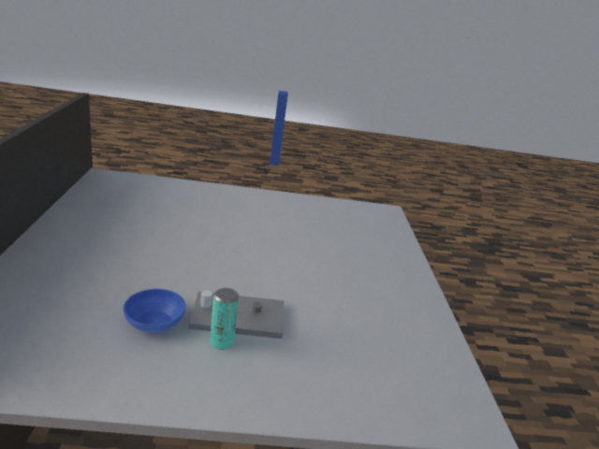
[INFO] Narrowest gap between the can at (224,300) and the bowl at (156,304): 2.9in
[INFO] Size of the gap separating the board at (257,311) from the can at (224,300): 0.3in
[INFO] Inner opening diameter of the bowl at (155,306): 5.0in
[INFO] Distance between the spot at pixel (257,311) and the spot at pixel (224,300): 7.2in
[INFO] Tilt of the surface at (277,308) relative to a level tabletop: 0 degrees
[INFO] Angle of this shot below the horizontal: 26 degrees
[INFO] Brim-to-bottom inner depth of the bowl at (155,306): 1.7in
